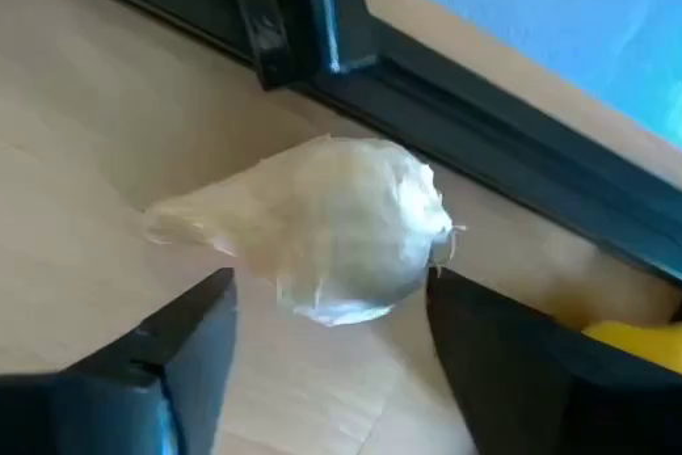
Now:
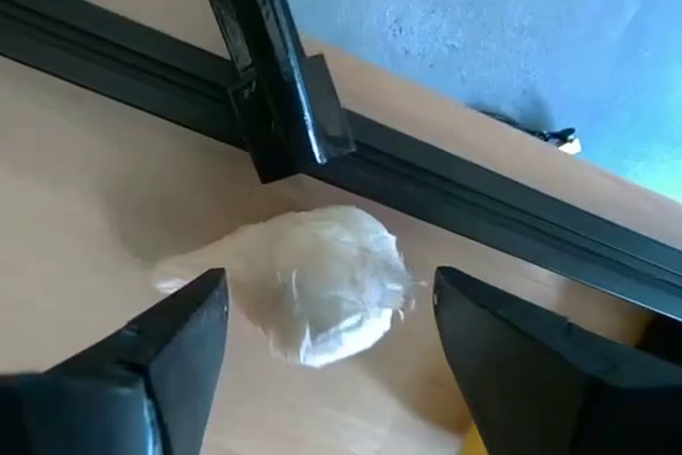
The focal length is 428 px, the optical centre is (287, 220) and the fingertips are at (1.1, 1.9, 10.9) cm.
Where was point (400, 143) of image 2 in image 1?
[431, 63]
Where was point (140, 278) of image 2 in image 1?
[134, 222]
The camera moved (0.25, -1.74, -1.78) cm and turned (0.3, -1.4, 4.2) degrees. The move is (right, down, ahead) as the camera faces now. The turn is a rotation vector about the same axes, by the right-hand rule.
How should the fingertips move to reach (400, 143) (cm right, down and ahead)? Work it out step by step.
In image 1: (431, 63)
Lens distortion: small
Without the rotation = (431, 63) rotated by (-0.3, 1.4, -4.2) degrees = (431, 54)
Shift in y = 54 − 143 = -89 px
Pixels from centre = 54 − 220 = -166 px
Depth = (focal length × move down − pixels from centre × move ahead) ÷ shift = (428 × (-1.74) − (-166) × (-1.78)) ÷ (-89) = (-744.72 − 295.48) ÷ (-89) = -1040.2 ÷ (-89) = 11.7 cm
Right of the camera = (x − centre x) × depth ÷ focal length = (400 − 287) × 11.7 ÷ 428 = 3.1 cm
Down from the camera = (y − centre y) × depth ÷ focal length = (143 − 220) × 11.7 ÷ 428 = -2.1 cm
From the fingertips = (right, down, depth) − fingertips = (3.1, -2.1, 11.7) − (1.1, 1.9, 10.9) = (2.0, -4.0, 0.8) cm
Is that point where the fingertips would close? no
